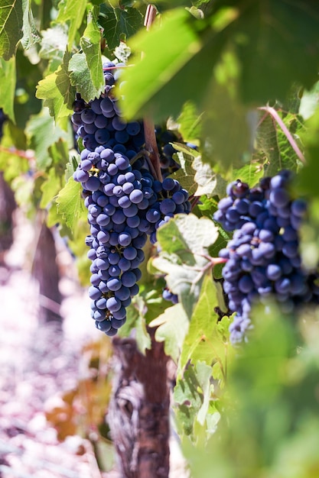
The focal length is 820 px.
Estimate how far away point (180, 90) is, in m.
0.532
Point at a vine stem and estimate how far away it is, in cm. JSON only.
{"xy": [148, 121], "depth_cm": 77.9}
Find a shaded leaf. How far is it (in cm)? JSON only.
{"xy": [185, 256], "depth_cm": 64.0}
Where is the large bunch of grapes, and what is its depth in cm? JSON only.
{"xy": [118, 200], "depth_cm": 73.5}
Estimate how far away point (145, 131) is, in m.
0.786
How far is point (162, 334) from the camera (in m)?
0.693
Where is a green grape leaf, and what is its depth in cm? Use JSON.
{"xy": [164, 68], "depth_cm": 52.9}
